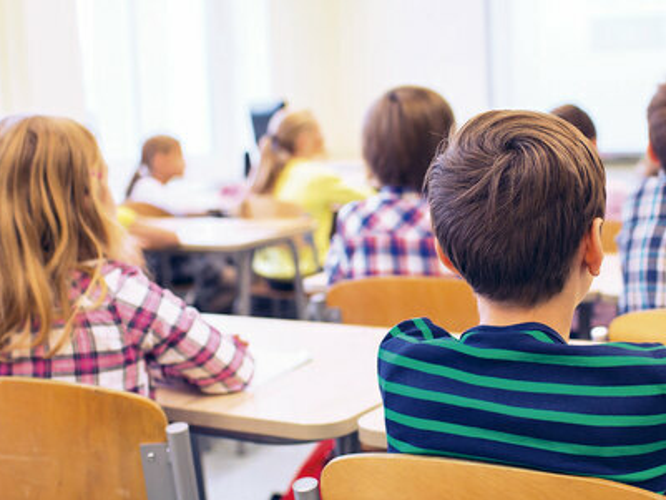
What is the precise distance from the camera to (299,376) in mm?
1677

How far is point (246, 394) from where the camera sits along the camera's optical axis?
5.23ft

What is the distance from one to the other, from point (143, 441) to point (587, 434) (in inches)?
24.2

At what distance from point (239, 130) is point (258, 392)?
4931 millimetres

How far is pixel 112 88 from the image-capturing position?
5.55 metres

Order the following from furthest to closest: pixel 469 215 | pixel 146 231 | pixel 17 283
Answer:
pixel 146 231, pixel 17 283, pixel 469 215

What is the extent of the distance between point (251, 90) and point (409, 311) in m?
4.49

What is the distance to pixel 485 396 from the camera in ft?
3.19

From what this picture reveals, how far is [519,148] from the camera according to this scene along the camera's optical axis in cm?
99

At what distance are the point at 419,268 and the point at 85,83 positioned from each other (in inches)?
133

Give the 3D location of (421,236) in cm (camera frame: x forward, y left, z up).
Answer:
(231, -21, 3)

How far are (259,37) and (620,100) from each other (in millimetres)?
2285

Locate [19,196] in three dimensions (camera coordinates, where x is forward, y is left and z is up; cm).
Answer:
(153, 48, 8)

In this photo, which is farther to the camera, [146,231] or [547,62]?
[547,62]

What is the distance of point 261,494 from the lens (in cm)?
287

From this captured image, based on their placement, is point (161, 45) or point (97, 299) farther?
point (161, 45)

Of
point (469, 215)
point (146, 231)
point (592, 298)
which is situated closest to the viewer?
point (469, 215)

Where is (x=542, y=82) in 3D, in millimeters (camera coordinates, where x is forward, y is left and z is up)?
(6132, -1331, 1068)

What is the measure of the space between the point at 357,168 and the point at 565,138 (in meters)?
4.86

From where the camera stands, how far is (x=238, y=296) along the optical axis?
3.90 metres

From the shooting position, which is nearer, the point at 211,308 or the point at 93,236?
the point at 93,236

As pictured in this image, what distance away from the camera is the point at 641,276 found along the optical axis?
2.01 meters

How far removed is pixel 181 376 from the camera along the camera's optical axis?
5.41 ft
